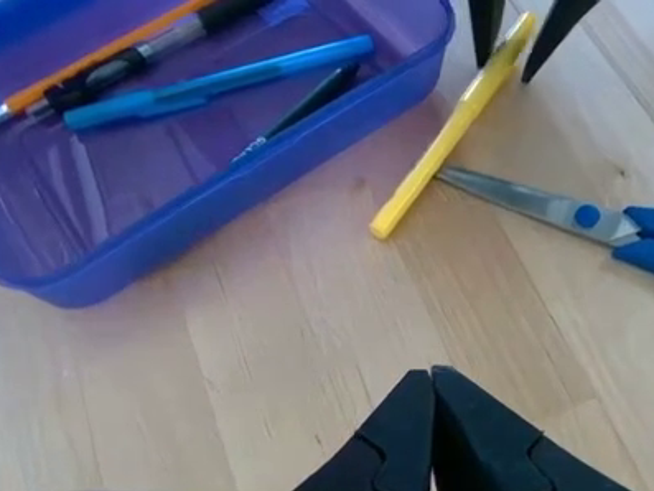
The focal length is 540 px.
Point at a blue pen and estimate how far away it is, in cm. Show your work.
Location: (221, 83)
Opposite edges: (65, 124), (372, 48)
Size in pixels = √((372 − 65)² + (124 − 48)²) = 316 px
Physical size ≈ 15.0 cm
Depth = focal length × physical size / size in pixels = 540 × 15.0 / 316 = 25.6 cm
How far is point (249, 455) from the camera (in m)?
0.204
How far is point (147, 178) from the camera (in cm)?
24.3
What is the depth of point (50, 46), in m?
0.251
